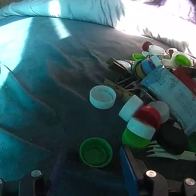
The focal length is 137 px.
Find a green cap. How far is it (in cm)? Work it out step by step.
Pixel: (96, 152)
Edges: (79, 152), (112, 152)
Size in the image = 112 - 79 = 33 px
Real size: about 3.0 cm
Depth = focal length * real size / size in the image = 137 * 3.0 / 33 = 12.5 cm
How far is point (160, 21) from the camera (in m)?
0.332
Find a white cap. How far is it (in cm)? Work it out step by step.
Pixel: (103, 96)
Edges: (89, 97), (116, 97)
Size in the image = 116 - 89 = 27 px
Real size: about 3.2 cm
Depth = focal length * real size / size in the image = 137 * 3.2 / 27 = 16.2 cm
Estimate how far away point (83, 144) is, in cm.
12.2
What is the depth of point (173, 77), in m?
0.152
